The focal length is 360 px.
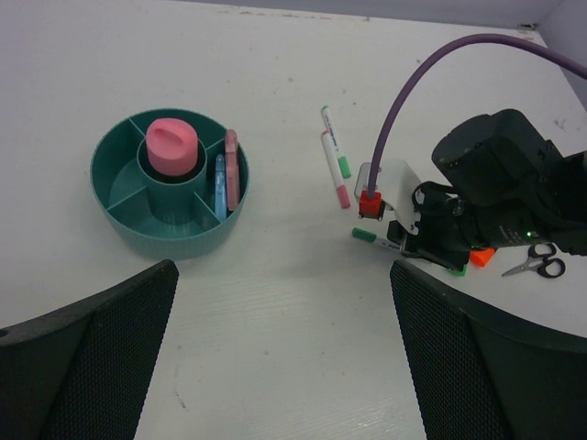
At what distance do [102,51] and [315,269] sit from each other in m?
0.42

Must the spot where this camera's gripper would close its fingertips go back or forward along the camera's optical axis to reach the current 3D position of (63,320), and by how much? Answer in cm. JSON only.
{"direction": "back", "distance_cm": 6.3}

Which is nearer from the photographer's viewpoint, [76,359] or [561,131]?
[76,359]

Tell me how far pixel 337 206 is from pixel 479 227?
20.1 cm

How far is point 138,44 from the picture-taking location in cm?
51.3

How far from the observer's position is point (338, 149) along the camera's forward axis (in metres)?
0.52

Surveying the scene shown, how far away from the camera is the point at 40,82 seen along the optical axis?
0.45 m

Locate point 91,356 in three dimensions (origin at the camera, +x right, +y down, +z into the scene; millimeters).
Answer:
(-52, 33, 89)

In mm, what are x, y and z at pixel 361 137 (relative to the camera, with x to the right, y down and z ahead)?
(96, -132, 549)

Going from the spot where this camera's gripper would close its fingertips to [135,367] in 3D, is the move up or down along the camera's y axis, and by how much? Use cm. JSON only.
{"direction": "down", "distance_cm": 2.1}

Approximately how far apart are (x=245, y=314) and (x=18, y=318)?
222 mm

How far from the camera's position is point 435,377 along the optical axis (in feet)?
0.34

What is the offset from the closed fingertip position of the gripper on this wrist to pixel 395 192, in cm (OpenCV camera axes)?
(10.0, -5.3, 19.1)

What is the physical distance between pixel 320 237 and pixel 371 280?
0.08 m

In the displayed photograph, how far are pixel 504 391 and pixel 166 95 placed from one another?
20.52 inches

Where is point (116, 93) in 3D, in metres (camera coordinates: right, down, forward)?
(-0.244, -0.172, 0.472)

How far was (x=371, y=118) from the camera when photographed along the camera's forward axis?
0.57 meters

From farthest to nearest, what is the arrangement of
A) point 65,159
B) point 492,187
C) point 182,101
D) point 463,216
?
point 182,101 > point 65,159 > point 463,216 > point 492,187

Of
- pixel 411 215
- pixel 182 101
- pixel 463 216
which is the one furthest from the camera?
pixel 182 101

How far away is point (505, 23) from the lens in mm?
804

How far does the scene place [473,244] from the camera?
1.109 ft

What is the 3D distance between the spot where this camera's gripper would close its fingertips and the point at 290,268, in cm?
29.1

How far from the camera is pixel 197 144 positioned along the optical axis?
307mm

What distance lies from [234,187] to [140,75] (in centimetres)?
25.8

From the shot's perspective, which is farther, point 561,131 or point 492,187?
point 561,131

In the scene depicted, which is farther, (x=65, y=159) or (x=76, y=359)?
(x=65, y=159)

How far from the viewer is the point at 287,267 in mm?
438
